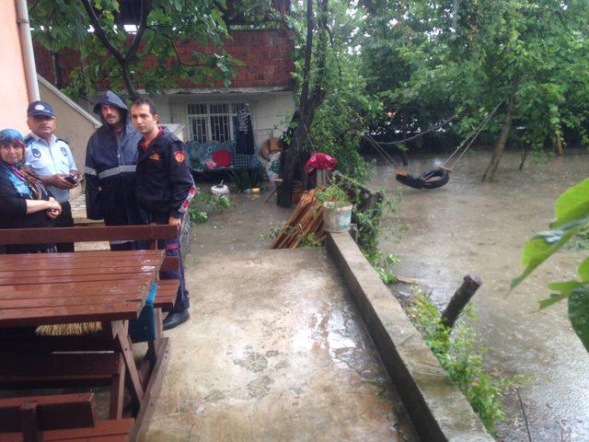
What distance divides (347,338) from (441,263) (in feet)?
13.5

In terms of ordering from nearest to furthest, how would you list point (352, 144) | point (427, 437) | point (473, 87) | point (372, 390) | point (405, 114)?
point (427, 437) < point (372, 390) < point (352, 144) < point (473, 87) < point (405, 114)

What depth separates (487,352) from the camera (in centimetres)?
480

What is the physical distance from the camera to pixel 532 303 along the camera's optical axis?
5.76 meters

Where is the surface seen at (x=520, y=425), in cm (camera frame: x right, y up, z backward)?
(169, -153, -379)

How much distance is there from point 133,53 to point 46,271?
430 cm

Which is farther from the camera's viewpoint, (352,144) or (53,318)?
(352,144)

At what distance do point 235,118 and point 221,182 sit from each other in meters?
1.94

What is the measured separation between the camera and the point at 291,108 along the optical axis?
13031 mm

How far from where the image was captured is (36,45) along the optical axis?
11016mm

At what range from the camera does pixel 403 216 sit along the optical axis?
969cm

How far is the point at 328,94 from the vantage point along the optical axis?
980cm

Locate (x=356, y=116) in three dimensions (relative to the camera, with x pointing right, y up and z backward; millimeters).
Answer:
(1243, 2091, -10133)

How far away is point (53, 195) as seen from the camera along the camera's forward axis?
3904 mm

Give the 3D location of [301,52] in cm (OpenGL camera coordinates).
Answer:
(15, 373, -1123)

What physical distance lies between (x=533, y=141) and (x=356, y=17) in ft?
17.0

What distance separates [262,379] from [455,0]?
22.3 ft

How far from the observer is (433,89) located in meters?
13.6

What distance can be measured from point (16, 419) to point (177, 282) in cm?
169

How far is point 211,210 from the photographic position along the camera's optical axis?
10477 millimetres

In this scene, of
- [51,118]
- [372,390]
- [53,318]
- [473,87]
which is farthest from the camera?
[473,87]

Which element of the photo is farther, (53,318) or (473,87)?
(473,87)
